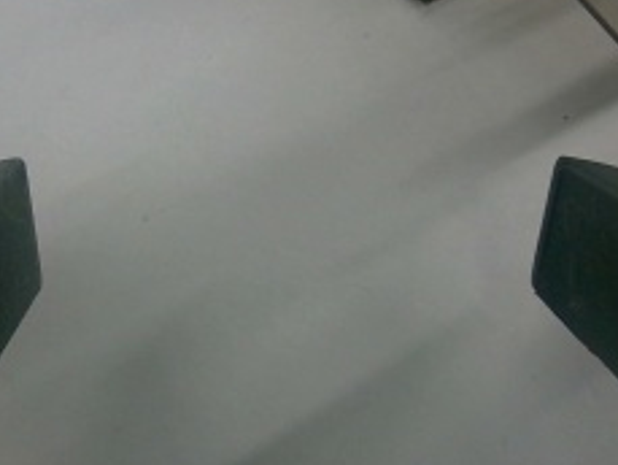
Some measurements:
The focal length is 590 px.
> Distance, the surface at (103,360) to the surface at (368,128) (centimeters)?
7.8 cm
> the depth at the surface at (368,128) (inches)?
5.4 in from the camera.
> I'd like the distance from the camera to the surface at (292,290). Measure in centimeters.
Looks like 12.2 cm.
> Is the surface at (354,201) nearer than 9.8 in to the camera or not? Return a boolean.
True
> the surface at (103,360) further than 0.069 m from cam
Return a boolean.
True
